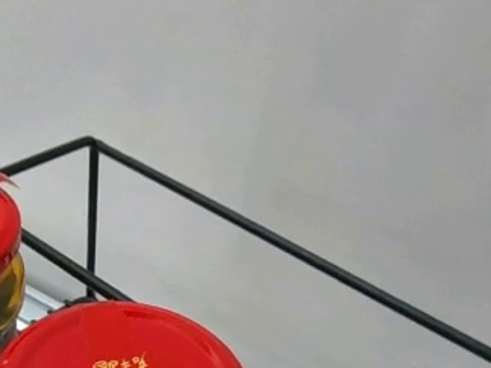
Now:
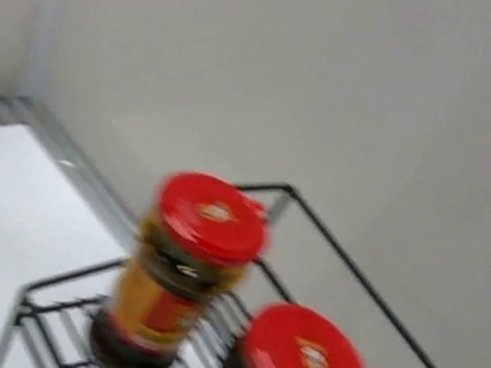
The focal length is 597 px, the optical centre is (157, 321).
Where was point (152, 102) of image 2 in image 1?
out of view
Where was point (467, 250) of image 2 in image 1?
[363, 116]
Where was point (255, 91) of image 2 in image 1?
[38, 57]
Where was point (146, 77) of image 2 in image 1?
out of view
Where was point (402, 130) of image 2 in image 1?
[212, 9]
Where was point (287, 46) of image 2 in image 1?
out of view
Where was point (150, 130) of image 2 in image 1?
out of view
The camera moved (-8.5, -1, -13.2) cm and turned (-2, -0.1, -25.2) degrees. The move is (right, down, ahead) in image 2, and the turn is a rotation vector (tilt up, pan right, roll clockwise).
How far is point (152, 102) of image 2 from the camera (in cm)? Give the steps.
In image 1: out of view, so can't triangulate
Depth ≈ 66.4 cm
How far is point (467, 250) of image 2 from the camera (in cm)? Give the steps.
In image 1: (363, 116)
Lens distortion: small
Without the rotation = (363, 116) rotated by (2, 0.1, 25.2) degrees = (439, 202)
Parallax in y = 202 − 250 = -48 px
Pixels from centre = 202 − 321 = -119 px
Depth = (focal length × move down − pixels from centre × move ahead) ÷ parallax = (597 × (-1) − (-119) × (-13.2)) ÷ (-48) = (-597 − 1570.8) ÷ (-48) = -2167.8 ÷ (-48) = 45.2 cm
